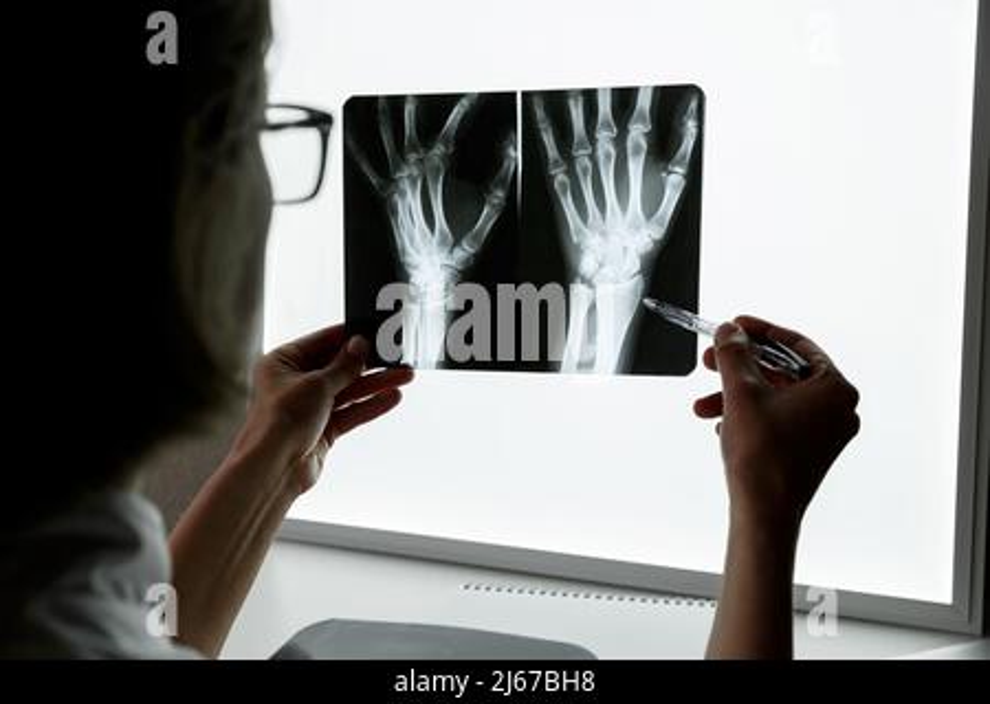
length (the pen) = 13.3cm.
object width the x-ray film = 28.3cm.
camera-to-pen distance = 108.4cm.
